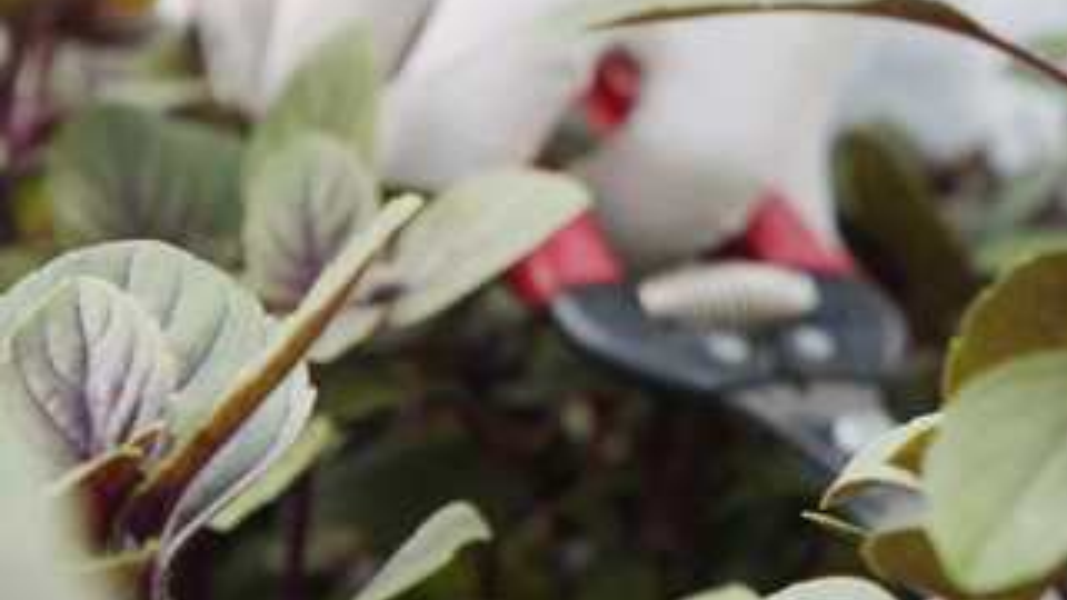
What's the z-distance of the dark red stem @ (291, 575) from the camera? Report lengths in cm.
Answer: 58.6cm.
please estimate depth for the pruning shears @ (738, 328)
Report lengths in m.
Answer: 0.640m.
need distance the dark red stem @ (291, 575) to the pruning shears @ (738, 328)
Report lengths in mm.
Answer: 100mm.
